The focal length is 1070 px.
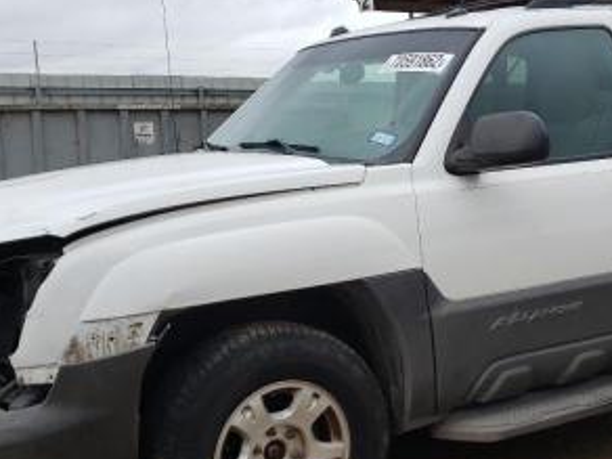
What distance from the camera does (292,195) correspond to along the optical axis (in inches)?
137

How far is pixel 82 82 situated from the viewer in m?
20.9

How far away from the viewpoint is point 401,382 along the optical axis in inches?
142

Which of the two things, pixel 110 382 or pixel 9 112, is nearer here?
pixel 110 382

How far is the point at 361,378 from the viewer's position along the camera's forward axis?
3450 mm

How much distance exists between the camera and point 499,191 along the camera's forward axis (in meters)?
3.77

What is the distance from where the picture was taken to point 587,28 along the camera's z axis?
4257mm

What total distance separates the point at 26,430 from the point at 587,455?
243 centimetres

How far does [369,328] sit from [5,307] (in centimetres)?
114

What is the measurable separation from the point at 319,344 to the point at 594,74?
1692mm

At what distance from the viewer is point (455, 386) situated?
3709 millimetres

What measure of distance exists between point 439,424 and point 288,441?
0.65 metres

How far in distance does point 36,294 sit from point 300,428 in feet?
2.95

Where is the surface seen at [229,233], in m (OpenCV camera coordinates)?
(-0.23, 0.01, 3.29)

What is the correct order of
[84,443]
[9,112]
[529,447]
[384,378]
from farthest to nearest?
[9,112]
[529,447]
[384,378]
[84,443]

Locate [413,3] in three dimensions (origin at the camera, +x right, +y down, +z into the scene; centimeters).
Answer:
(168, -348, 1668)

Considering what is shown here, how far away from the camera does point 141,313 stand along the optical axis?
122 inches

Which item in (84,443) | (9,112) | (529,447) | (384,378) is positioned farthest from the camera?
(9,112)

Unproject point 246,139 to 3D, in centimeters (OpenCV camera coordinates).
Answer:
(-24, -37, 446)

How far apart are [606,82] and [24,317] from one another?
2.43 meters

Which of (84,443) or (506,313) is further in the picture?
(506,313)

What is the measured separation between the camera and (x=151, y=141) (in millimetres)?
14762

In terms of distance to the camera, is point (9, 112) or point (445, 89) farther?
point (9, 112)
